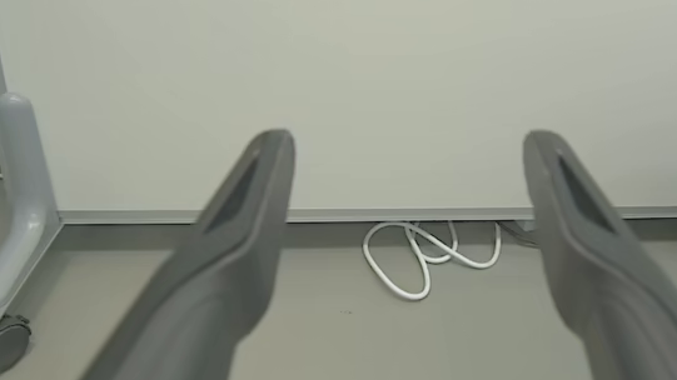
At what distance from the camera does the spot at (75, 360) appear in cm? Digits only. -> 74.8
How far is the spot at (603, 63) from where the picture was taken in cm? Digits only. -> 70.8
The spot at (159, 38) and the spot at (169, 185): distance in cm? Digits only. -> 20.1
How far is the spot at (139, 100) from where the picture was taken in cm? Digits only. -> 75.0
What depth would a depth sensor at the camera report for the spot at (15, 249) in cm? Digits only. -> 78.1
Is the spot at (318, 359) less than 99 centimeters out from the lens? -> yep
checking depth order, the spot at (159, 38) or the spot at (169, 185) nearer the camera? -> spot at (159, 38)
